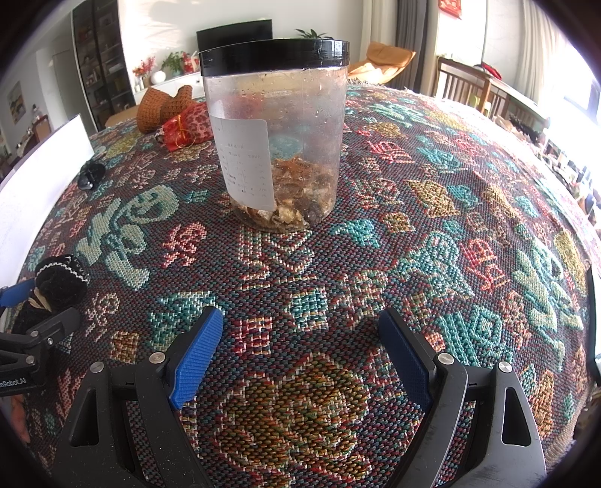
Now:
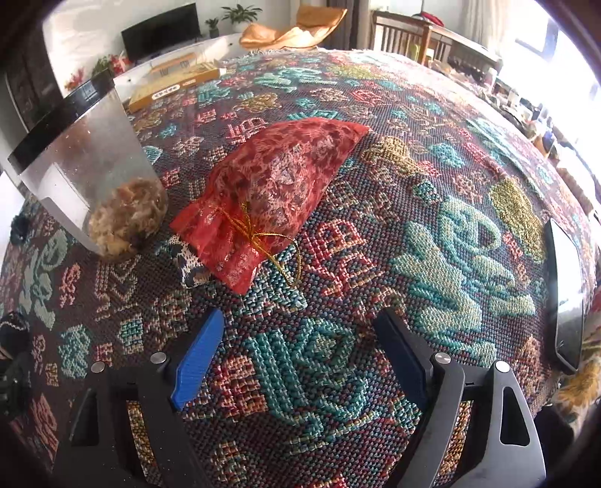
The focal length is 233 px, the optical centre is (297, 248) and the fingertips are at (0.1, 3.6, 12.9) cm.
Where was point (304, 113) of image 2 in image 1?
[428, 150]
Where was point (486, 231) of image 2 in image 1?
[555, 266]
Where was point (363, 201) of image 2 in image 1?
[490, 229]
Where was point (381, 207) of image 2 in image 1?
[500, 236]
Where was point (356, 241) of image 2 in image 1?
[491, 256]
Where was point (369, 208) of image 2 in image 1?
[494, 235]
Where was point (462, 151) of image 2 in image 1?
[535, 205]
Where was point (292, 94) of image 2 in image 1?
[410, 130]
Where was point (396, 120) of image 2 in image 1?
[492, 172]
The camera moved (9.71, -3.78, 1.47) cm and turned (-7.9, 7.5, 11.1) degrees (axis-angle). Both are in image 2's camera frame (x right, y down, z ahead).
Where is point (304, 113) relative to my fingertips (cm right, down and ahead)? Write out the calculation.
In image 1: (428, 150)
Lens distortion: too large to triangulate
Depth by eye ≈ 22.4 cm
Right of the camera ≈ 0.7 cm
Down from the camera ≈ -14.8 cm
Offset = (right, down, depth) - fingertips = (0.7, -14.8, 22.4) - (0.1, 3.6, 12.9) = (0.6, -18.4, 9.5) cm
Would closing now pinch that exact spot? no
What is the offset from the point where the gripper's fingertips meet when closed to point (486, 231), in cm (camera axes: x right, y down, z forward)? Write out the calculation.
In image 1: (555, 266)
Lens distortion: too large to triangulate
Depth by eye ≈ 13.9 cm
Right of the camera ≈ 15.0 cm
Down from the camera ≈ -1.3 cm
Offset = (right, down, depth) - fingertips = (15.0, -1.3, 13.9) - (0.1, 3.6, 12.9) = (14.9, -4.9, 1.0) cm
Would closing now pinch that exact spot? no
